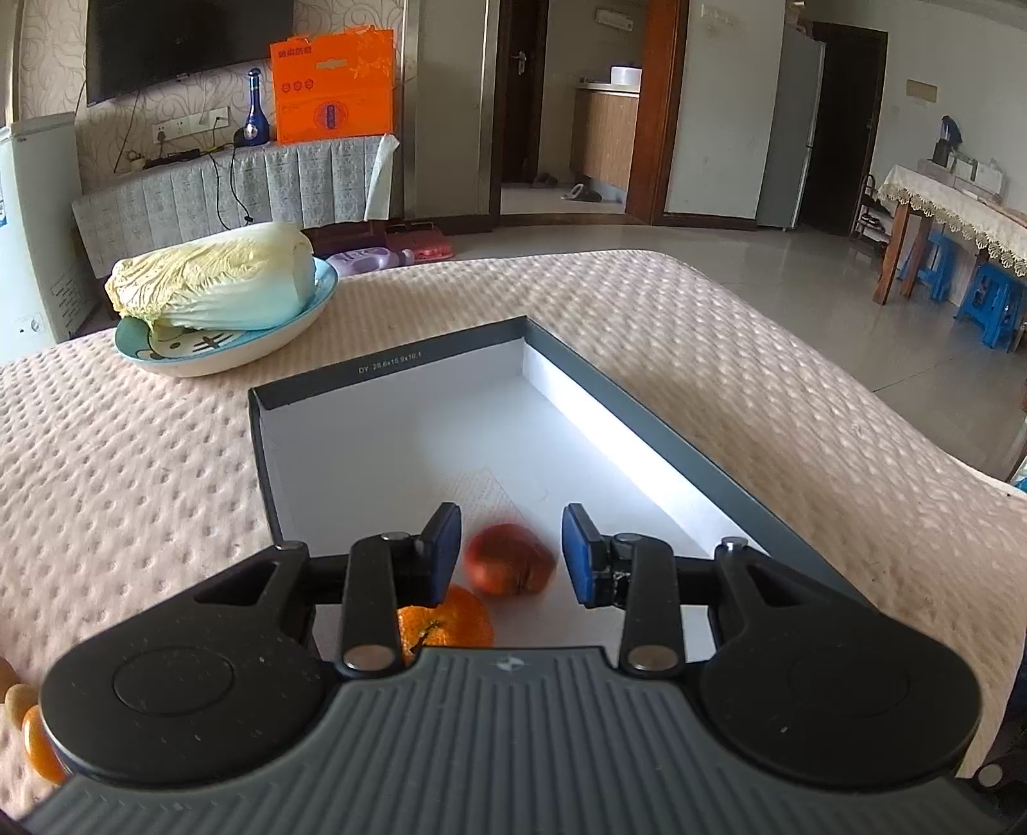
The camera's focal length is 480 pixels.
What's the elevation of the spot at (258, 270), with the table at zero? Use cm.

6.2

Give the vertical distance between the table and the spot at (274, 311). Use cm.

2.9

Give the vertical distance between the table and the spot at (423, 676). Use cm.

11.6

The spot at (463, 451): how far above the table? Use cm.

0.0

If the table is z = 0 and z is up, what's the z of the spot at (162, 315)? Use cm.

3.7

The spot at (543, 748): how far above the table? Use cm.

11.9

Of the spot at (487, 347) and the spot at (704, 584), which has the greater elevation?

spot at (704, 584)

